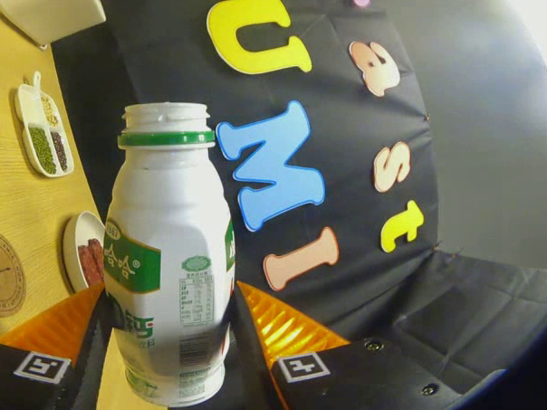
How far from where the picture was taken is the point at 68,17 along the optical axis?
0.353 meters

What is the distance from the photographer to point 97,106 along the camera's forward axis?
2.190 ft

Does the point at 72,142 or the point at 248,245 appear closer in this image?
the point at 72,142

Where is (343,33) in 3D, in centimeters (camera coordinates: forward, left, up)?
(96.8, -33.9, 73.4)

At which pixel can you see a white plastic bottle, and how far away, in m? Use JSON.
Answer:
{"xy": [169, 250], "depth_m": 0.098}

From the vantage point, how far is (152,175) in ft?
0.317

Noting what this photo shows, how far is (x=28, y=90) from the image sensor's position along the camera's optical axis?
1.085 ft

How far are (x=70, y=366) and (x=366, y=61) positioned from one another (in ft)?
4.185

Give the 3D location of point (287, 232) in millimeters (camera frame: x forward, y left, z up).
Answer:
(1003, -51, -104)

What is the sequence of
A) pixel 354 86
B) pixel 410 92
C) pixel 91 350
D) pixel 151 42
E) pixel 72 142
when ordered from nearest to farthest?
pixel 91 350
pixel 72 142
pixel 151 42
pixel 354 86
pixel 410 92

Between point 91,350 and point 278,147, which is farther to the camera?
point 278,147

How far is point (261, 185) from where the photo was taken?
3.029ft

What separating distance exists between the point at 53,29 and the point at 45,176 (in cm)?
36.6

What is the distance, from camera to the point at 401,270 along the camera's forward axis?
1.222 meters

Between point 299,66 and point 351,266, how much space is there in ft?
2.872

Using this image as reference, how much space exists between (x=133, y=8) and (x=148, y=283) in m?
0.962

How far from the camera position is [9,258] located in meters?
0.204

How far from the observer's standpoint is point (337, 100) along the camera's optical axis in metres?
0.992
